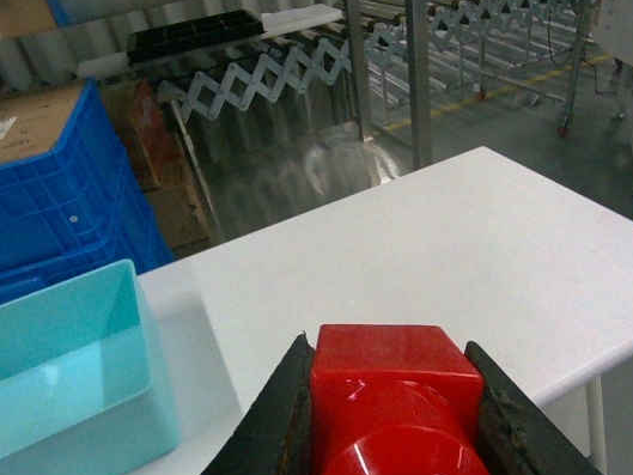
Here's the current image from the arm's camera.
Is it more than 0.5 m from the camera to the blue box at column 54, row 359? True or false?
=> true
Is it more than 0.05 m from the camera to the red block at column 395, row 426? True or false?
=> true
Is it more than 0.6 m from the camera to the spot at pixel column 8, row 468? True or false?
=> false
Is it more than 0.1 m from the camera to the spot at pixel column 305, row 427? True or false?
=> false
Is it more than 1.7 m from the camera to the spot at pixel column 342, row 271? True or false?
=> false
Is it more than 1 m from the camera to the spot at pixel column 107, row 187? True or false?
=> false
